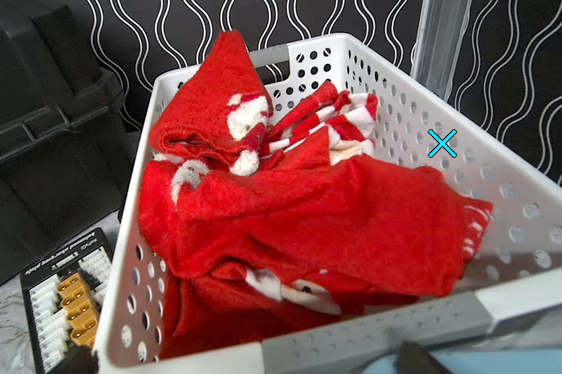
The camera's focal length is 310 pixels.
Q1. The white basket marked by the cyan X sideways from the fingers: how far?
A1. Right 12.7 cm

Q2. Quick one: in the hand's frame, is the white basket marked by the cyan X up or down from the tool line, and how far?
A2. Up 2.1 cm

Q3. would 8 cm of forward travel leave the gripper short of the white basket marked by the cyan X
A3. Yes

